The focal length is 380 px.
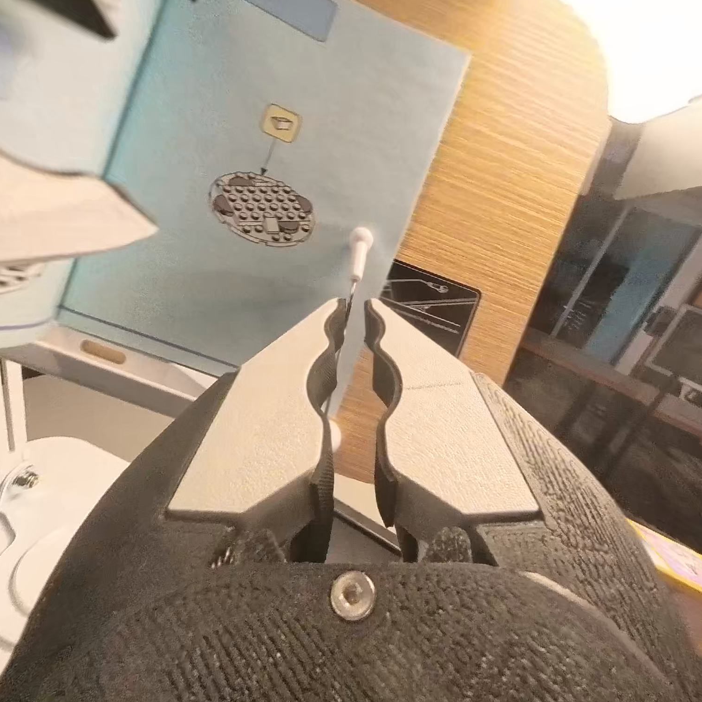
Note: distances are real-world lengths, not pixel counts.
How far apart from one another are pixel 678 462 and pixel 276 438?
3.61 m

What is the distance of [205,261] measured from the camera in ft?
0.52

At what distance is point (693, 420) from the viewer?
1813 millimetres

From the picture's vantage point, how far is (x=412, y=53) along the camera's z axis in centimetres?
15.7

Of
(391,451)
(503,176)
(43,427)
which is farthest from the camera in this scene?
(43,427)

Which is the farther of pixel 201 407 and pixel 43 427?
pixel 43 427

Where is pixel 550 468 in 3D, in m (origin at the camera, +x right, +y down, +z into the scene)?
(0.038, 0.022, 0.072)

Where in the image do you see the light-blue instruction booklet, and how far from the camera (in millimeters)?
[277, 120], 156 millimeters

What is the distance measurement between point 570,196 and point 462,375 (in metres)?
0.13

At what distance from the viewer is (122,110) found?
151 millimetres

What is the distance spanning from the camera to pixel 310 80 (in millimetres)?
156

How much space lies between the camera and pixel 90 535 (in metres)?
0.06

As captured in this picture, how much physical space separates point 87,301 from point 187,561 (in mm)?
142

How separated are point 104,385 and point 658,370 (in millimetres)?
2045

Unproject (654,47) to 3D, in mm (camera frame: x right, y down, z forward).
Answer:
(197, -197, 232)

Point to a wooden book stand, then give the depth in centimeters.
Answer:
[504,159], 16.4 centimeters

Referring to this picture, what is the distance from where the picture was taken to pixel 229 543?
6.2 cm

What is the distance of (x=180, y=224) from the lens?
158 mm
